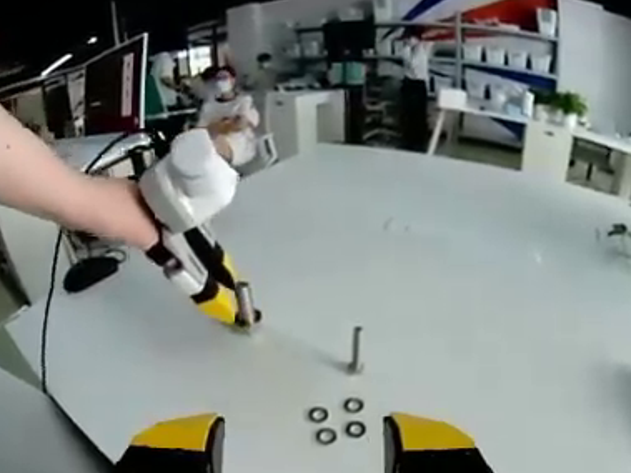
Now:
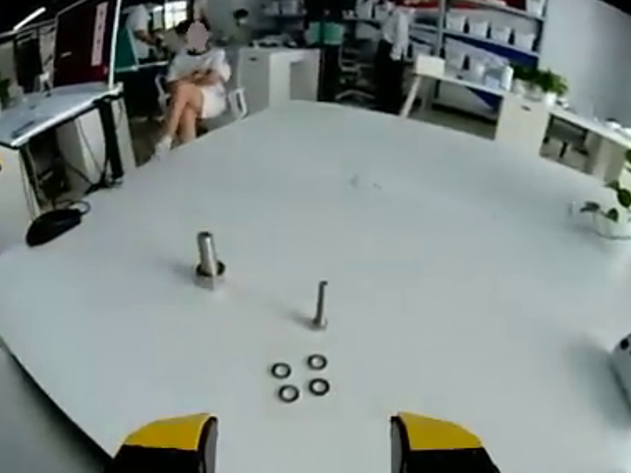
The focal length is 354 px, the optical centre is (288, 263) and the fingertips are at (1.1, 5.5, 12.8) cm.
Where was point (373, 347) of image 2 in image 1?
[408, 387]
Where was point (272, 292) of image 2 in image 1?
[308, 337]
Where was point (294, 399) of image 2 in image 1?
[331, 441]
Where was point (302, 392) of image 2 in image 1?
[339, 434]
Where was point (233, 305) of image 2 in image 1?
[270, 351]
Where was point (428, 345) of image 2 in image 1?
[462, 383]
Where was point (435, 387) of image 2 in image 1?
[468, 424]
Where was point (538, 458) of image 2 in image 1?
out of view
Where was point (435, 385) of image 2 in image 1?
[469, 419]
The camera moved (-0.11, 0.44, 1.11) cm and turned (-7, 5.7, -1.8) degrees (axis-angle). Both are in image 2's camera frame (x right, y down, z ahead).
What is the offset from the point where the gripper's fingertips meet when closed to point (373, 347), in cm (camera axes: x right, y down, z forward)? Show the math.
In image 1: (408, 387)
Lens distortion: too large to triangulate
Depth by eye ≈ 33.2 cm
Right of the camera ≈ 8.3 cm
Down from the camera ≈ 8.2 cm
Offset = (right, down, depth) - fingertips = (8.3, 8.2, 33.2) - (1.1, 5.5, 12.8) = (7.2, 2.7, 20.4) cm
Would the fingertips close on that exact spot? no
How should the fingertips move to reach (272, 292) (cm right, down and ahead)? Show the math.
In image 1: (308, 337)
Lens distortion: small
Without the rotation = (308, 337) rotated by (7, -5.7, 1.8) degrees = (271, 293)
Parallax in x = 271 - 272 = -1 px, too small to triangulate
Depth by eye ≈ 39.2 cm
Right of the camera = (x - centre x) * depth / focal length = (272 - 288) * 39.2 / 354 = -1.8 cm
Down from the camera = (y - centre y) * depth / focal length = (292 - 263) * 39.2 / 354 = 3.2 cm
Offset = (right, down, depth) - fingertips = (-1.8, 3.2, 39.2) - (1.1, 5.5, 12.8) = (-2.9, -2.3, 26.4) cm
Would the fingertips close on that exact spot? no
